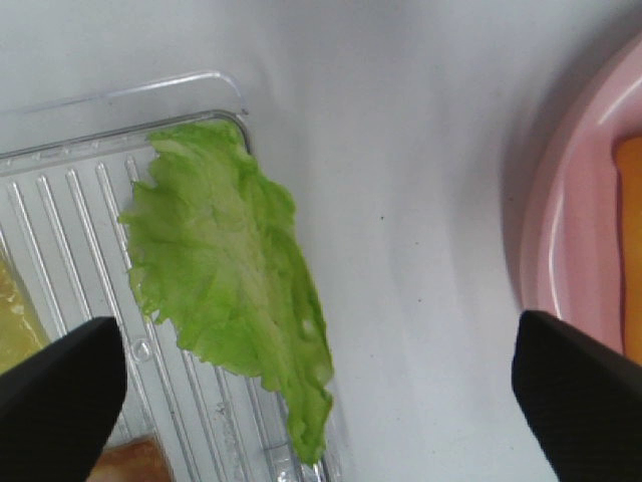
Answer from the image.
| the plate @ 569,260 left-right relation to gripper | right |
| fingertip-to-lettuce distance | 69 mm |
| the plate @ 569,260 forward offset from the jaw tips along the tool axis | 83 mm |
